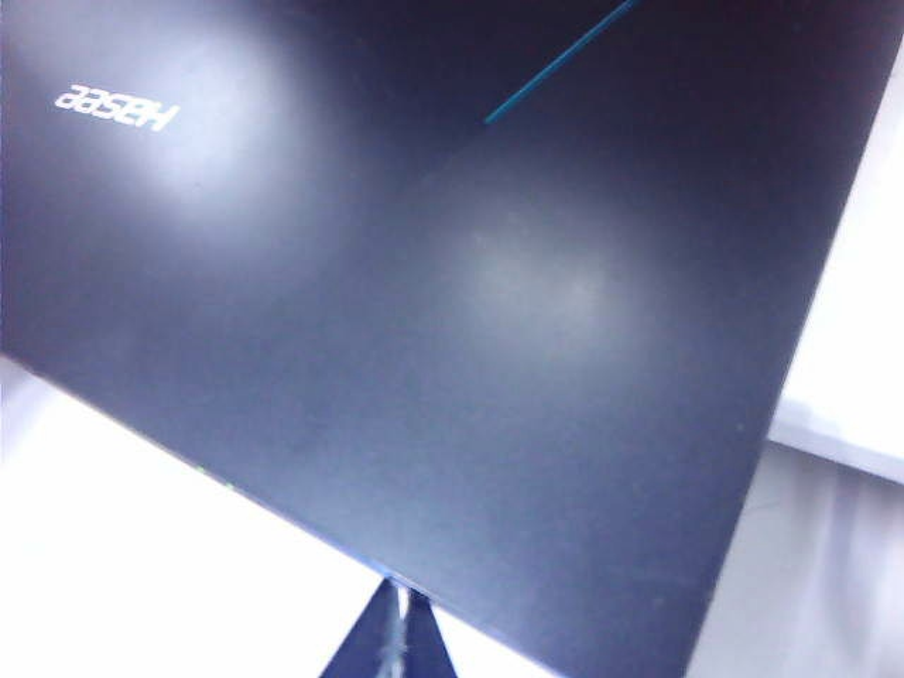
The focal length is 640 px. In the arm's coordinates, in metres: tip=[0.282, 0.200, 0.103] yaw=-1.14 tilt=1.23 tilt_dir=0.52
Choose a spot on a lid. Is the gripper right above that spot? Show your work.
Lid: pixel (465, 352)
Going straight down, the gripper lands at: (400, 586)
Offset right in the image ≈ 0.011 m
Offset up in the image ≈ 0.038 m
Image right, in the arm's axes = (cos(yaw), sin(yaw)) = (cos(-1.14), sin(-1.14)) = (0.418, -0.909)
Image up, in the arm's axes = (-sin(yaw), cos(yaw)) = (0.909, 0.418)
Move = offset right * image right + offset up * image up = 0.011 * (0.418, -0.909) + 0.038 * (0.909, 0.418) = (0.039, 0.006) m
New position = tip + move = (0.282, 0.200) + (0.039, 0.006) = (0.321, 0.206) m
Distance to move = sqrt(0.039^2 + 0.006^2) = 0.039 m
Lined up (within 0.02 m)? 0.039 >= 0.02, so no
